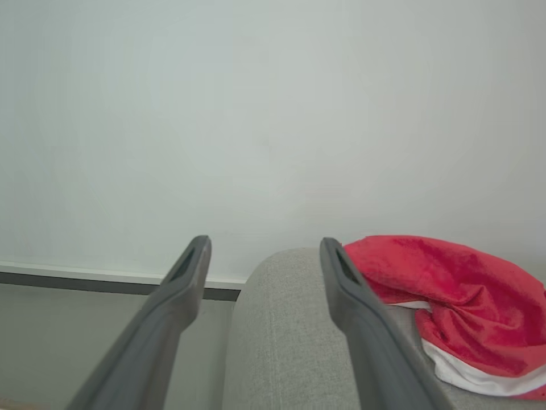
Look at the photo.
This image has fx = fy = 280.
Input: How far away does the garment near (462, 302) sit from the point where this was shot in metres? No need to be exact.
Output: Approximately 0.25 m.
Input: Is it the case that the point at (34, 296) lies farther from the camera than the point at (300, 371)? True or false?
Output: true
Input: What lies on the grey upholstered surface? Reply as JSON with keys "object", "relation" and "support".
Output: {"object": "red cloth with white trim", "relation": "on", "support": "grey upholstered surface"}
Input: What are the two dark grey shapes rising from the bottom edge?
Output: Gripper fingers
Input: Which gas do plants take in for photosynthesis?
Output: Carbon dioxide
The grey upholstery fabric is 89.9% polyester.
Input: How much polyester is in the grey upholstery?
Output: 89.9%
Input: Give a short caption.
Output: A red cloth with white trim rests on grey upholstery in front of a pale wall.
